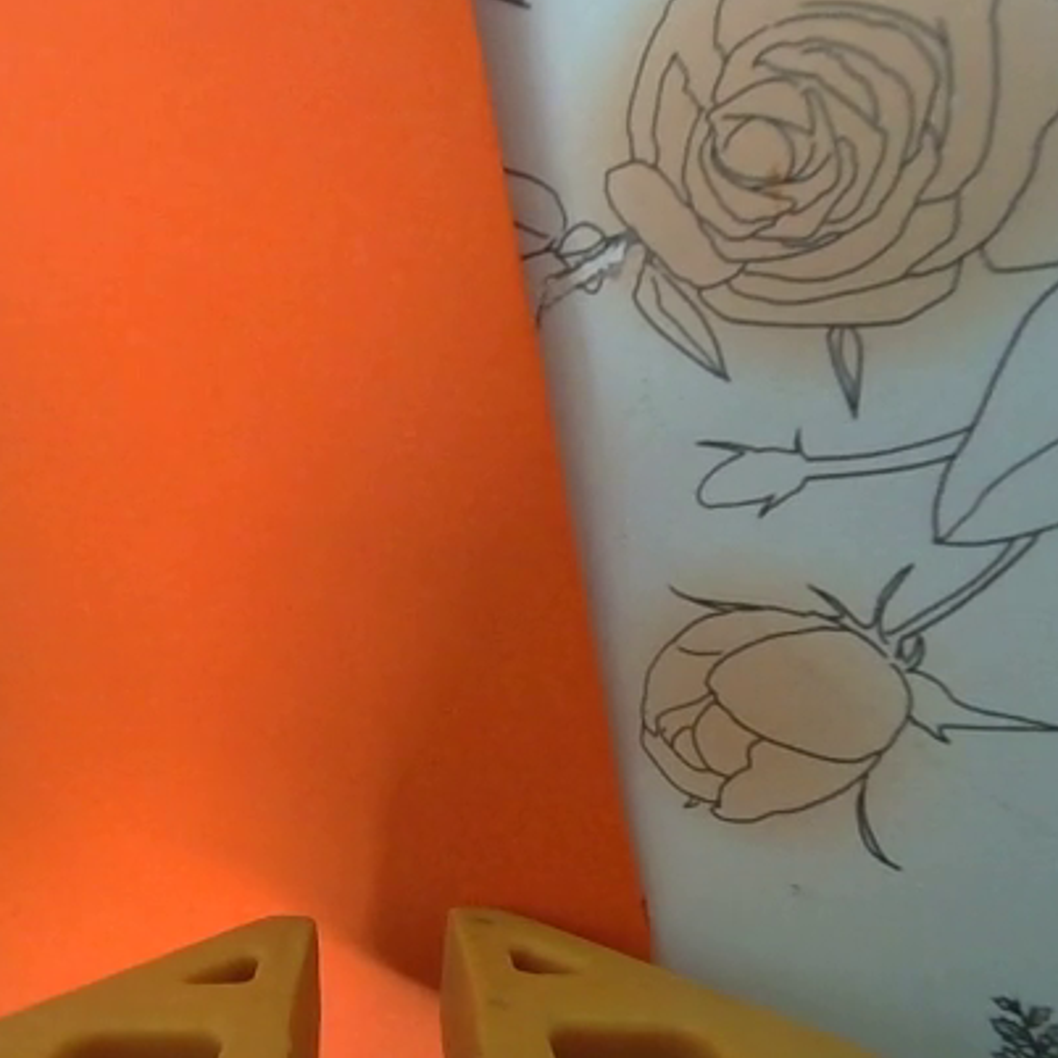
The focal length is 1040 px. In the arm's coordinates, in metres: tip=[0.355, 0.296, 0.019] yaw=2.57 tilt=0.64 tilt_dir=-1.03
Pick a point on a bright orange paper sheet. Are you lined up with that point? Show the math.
Bright orange paper sheet: pixel (151, 248)
Going straight down, the gripper lands at: (403, 951)
Error right in the image: about -0.026 m
Error up in the image: about 0.064 m
Image right, in the arm's axes = (cos(yaw), sin(yaw)) = (cos(2.57), sin(2.57)) = (-0.841, 0.541)
Image up, in the arm's axes = (-sin(yaw), cos(yaw)) = (-0.541, -0.841)
Move = error right * image right + error up * image up = -0.026 * (-0.841, 0.541) + 0.064 * (-0.541, -0.841) = (-0.013, -0.068) m
Goal = tip + move = (0.355, 0.296) + (-0.013, -0.068) = (0.342, 0.228) m
Length of the move = sqrt((-0.013)^2 + (-0.068)^2) = 0.069 m
Lined up (within 0.02 m)? 0.069 >= 0.02, so no
